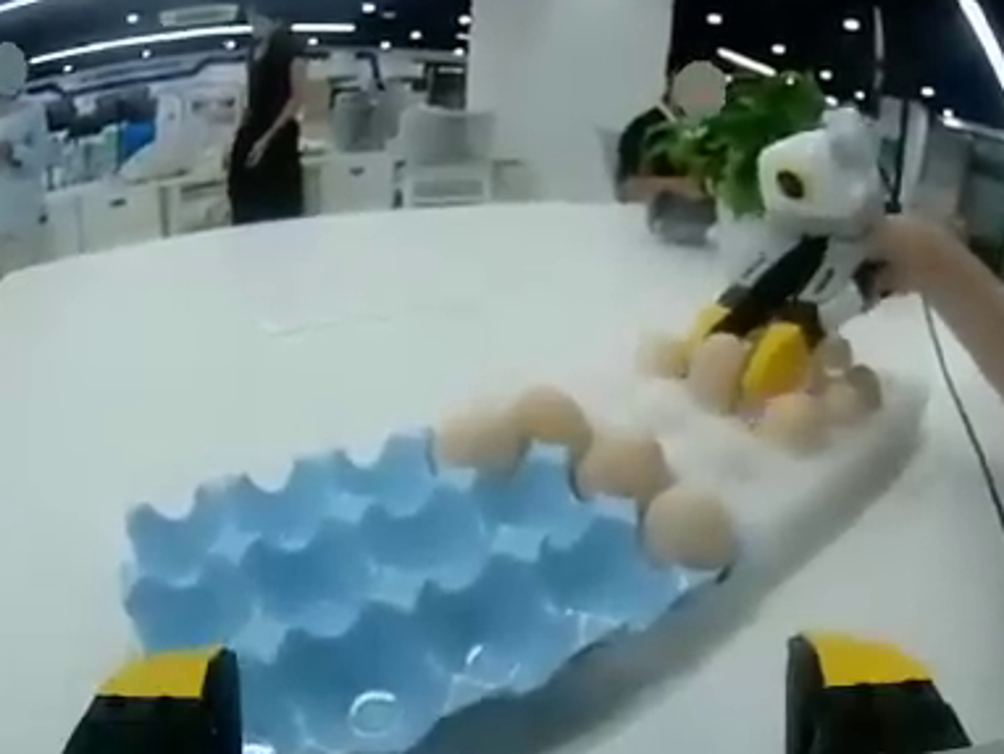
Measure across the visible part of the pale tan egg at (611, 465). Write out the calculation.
True span: about 3.9 cm
Edge pixels: (580, 462), (669, 471)
Apparent span = sqrt((669 - 580)^2 + (471 - 462)^2) = 89 px
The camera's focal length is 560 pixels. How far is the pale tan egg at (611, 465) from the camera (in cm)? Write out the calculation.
Depth = focal length * true span / apparent span = 560 * 3.9 / 89 = 24.5 cm
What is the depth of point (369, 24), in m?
3.793
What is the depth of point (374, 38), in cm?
385.1
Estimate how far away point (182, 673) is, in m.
0.085
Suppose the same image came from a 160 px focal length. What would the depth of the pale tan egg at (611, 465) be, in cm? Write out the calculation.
Depth = focal length * true span / apparent span = 160 * 3.9 / 89 = 7.0 cm
